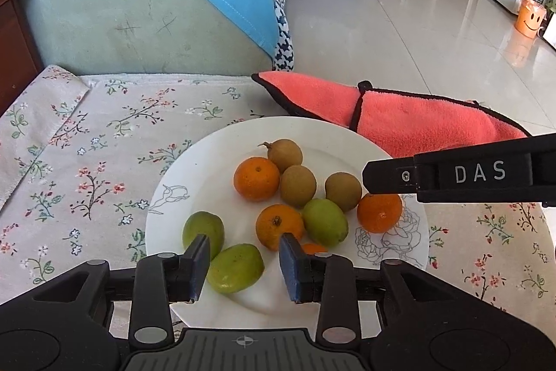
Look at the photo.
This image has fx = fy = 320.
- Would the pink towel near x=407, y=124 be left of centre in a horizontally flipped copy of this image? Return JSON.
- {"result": "yes"}
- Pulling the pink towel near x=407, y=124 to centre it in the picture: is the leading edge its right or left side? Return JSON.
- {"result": "left"}
